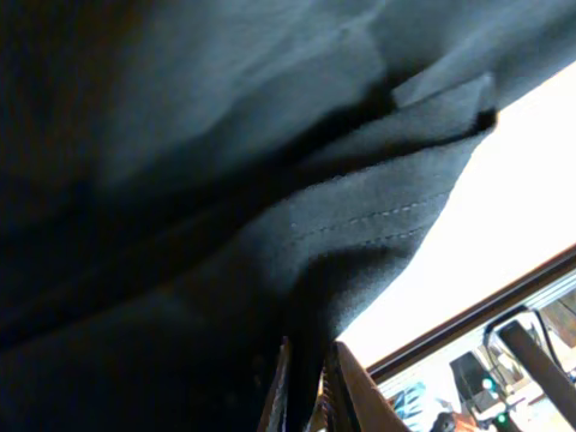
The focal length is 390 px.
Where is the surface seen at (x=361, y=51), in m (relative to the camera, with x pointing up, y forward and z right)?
(0.056, 0.132, 0.025)

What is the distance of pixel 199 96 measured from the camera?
12.0 centimetres

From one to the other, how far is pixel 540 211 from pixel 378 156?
0.691 feet

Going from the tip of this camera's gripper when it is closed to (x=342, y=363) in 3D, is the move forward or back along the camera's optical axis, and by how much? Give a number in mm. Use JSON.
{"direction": "back", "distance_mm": 20}

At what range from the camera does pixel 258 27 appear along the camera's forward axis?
0.368 ft

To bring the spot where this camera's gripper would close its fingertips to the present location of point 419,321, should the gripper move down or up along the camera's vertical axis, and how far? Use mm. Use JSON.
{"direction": "down", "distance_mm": 58}

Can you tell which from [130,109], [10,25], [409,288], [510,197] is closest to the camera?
[10,25]

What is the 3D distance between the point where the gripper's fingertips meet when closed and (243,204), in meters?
0.061

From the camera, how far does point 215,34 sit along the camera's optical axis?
10.9cm

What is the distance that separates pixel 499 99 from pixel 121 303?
0.168m

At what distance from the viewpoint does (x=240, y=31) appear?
111mm

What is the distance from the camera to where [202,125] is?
126 millimetres

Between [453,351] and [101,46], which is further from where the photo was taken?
[453,351]

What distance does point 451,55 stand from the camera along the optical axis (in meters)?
0.140

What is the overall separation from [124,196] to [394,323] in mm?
252

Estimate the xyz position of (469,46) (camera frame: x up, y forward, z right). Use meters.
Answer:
(0.063, 0.140, 0.067)

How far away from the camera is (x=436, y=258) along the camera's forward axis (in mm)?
263

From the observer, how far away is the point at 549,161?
23.3 centimetres

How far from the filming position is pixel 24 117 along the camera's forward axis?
0.107 metres

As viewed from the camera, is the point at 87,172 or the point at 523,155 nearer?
the point at 87,172

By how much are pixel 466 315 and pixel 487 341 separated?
0.044 metres

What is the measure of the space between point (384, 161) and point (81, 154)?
9.8 cm

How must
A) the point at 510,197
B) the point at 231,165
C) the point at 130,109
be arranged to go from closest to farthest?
the point at 130,109, the point at 231,165, the point at 510,197

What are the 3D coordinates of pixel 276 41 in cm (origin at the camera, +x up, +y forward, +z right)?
(5.3, 11.8, -0.3)

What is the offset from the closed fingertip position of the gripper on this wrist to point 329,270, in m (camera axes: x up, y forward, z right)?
(0.014, 0.046, 0.011)

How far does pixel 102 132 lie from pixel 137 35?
30mm

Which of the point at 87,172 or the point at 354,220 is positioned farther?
the point at 354,220
